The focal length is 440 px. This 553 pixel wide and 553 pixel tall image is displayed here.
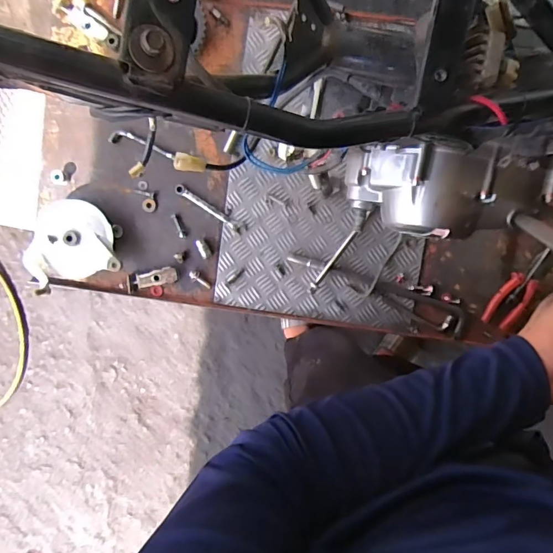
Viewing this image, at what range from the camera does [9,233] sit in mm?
1394

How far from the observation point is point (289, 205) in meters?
0.868

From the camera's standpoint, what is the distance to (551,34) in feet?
1.223

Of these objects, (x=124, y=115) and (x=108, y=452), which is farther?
(x=108, y=452)

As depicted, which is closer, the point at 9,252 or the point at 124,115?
the point at 124,115

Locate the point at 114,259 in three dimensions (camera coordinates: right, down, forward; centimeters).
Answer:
(-30.9, -3.2, 83.5)

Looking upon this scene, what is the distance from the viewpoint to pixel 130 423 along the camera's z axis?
4.503 ft

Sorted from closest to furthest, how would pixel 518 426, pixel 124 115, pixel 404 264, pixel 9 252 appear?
pixel 124 115 < pixel 518 426 < pixel 404 264 < pixel 9 252

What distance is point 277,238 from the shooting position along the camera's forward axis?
0.873m

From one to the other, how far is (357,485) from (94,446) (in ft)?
4.173

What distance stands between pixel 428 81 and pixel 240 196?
57.5cm

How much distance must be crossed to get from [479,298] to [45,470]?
1.373 m

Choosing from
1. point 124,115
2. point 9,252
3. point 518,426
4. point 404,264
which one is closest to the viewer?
point 124,115

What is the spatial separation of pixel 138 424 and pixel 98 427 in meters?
0.120

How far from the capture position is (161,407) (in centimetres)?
138.2

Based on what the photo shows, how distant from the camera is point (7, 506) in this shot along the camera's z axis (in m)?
1.408

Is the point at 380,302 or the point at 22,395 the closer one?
the point at 380,302

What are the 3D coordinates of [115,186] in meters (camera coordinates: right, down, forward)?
(-0.322, -0.180, 0.875)

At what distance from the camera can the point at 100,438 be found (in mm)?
1366

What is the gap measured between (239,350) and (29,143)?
932 millimetres

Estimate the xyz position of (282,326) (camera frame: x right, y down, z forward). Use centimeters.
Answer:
(1.7, 14.6, 127.3)

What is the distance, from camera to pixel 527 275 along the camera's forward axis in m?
0.838

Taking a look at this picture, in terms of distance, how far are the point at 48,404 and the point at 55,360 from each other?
136 mm
